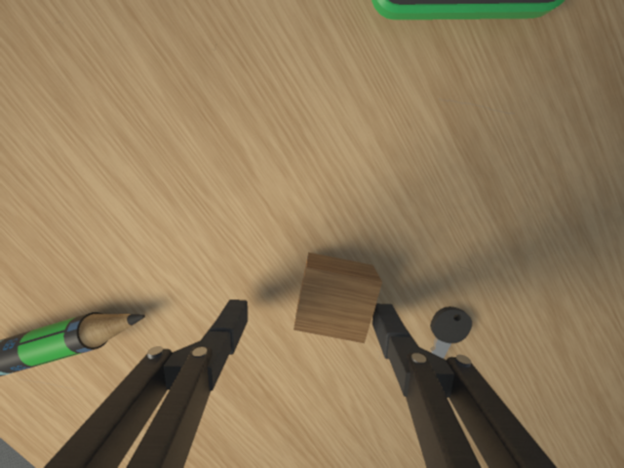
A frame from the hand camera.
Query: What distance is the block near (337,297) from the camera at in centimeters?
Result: 11.8 cm.
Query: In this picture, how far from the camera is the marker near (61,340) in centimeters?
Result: 12.9 cm.
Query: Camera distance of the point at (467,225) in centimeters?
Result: 12.9 cm.
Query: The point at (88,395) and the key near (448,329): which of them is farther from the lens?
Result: The point at (88,395).
